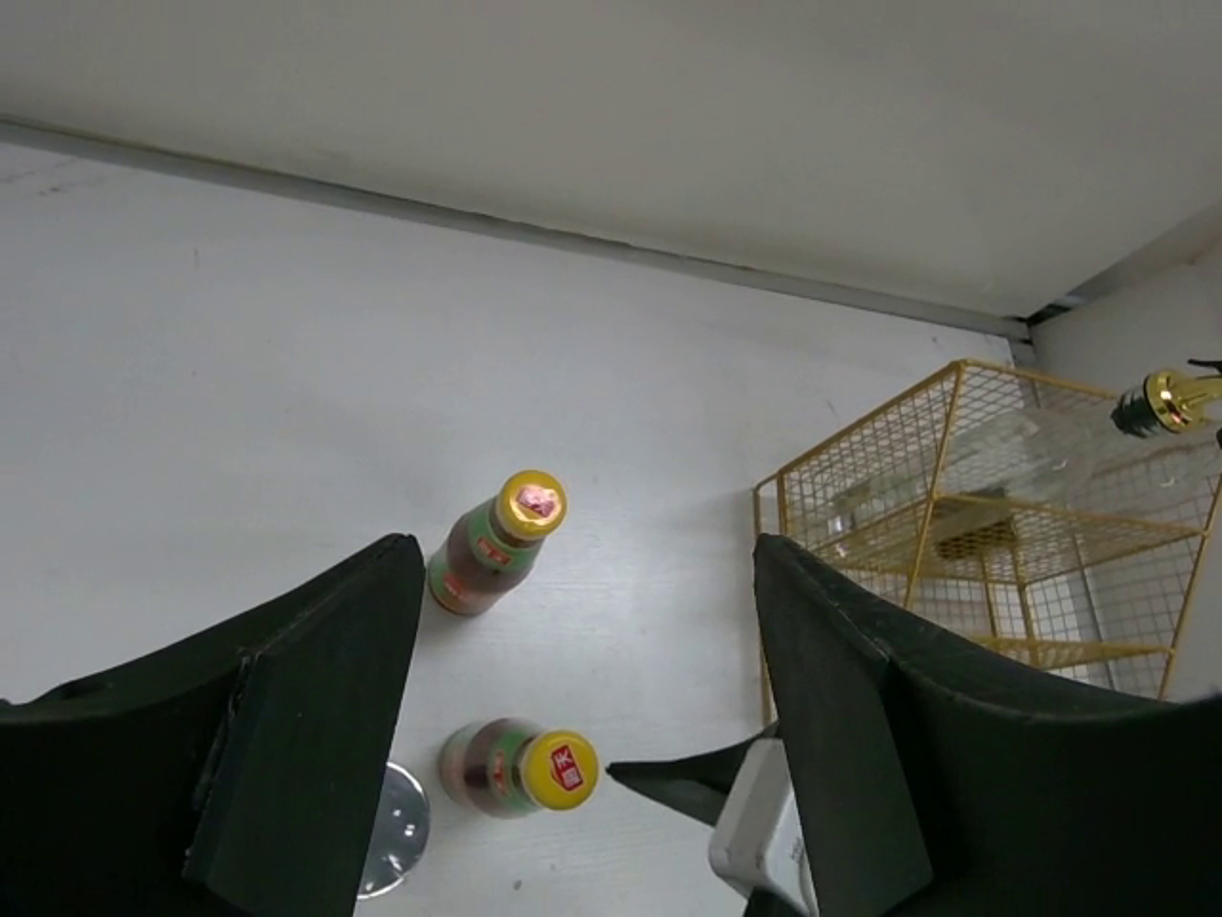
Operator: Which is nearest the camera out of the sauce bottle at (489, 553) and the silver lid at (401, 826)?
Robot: The silver lid
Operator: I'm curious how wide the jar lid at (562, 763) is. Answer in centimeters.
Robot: About 3.3 centimeters
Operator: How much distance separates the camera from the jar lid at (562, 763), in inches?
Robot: About 12.8 inches
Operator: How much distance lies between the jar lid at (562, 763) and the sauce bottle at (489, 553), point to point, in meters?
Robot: About 0.118 meters
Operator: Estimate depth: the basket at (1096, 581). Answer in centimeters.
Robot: About 79.1 centimeters
